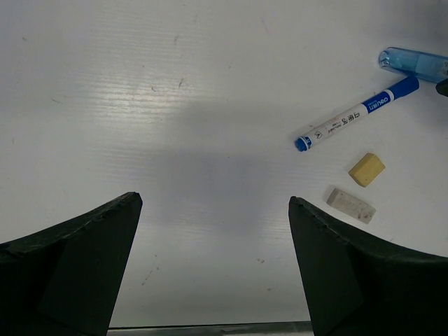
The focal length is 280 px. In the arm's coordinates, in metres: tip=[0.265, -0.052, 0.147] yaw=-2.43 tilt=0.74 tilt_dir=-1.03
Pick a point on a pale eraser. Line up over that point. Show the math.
Pale eraser: at (341, 201)
Going straight down, the gripper lands at: (198, 166)
Gap right in the picture ~ 0.156 m
Gap up in the picture ~ -0.040 m
Picture right, in the arm's axes = (cos(yaw), sin(yaw)) = (cos(-2.43), sin(-2.43)) = (-0.757, -0.653)
Picture up, in the arm's axes = (-sin(yaw), cos(yaw)) = (0.653, -0.757)
Move = gap right * picture right + gap up * picture up = 0.156 * (-0.757, -0.653) + (-0.040) * (0.653, -0.757) = (-0.144, -0.072) m
Goal = tip + move = (0.265, -0.052) + (-0.144, -0.072) = (0.121, -0.124) m
Distance to move = sqrt((-0.144)**2 + (-0.072)**2) = 0.161 m
Lined up already (within 0.02 m)? 0.161 >= 0.02, so no
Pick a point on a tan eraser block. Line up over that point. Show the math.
Tan eraser block: at (366, 171)
Going straight down, the gripper lands at: (198, 166)
Gap right in the picture ~ 0.182 m
Gap up in the picture ~ -0.006 m
Picture right, in the arm's axes = (cos(yaw), sin(yaw)) = (cos(-2.43), sin(-2.43)) = (-0.757, -0.653)
Picture up, in the arm's axes = (-sin(yaw), cos(yaw)) = (0.653, -0.757)
Move = gap right * picture right + gap up * picture up = 0.182 * (-0.757, -0.653) + (-0.006) * (0.653, -0.757) = (-0.142, -0.114) m
Goal = tip + move = (0.265, -0.052) + (-0.142, -0.114) = (0.123, -0.166) m
Distance to move = sqrt((-0.142)**2 + (-0.114)**2) = 0.182 m
Lined up already (within 0.02 m)? 0.182 >= 0.02, so no
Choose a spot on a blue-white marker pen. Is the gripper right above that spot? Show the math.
Blue-white marker pen: at (408, 85)
Going straight down, the gripper lands at: (198, 166)
Gap right in the picture ~ 0.220 m
Gap up in the picture ~ 0.085 m
Picture right, in the arm's axes = (cos(yaw), sin(yaw)) = (cos(-2.43), sin(-2.43)) = (-0.757, -0.653)
Picture up, in the arm's axes = (-sin(yaw), cos(yaw)) = (0.653, -0.757)
Move = gap right * picture right + gap up * picture up = 0.220 * (-0.757, -0.653) + 0.085 * (0.653, -0.757) = (-0.111, -0.208) m
Goal = tip + move = (0.265, -0.052) + (-0.111, -0.208) = (0.154, -0.260) m
Distance to move = sqrt((-0.111)**2 + (-0.208)**2) = 0.236 m
Lined up (within 0.02 m)? 0.236 >= 0.02, so no
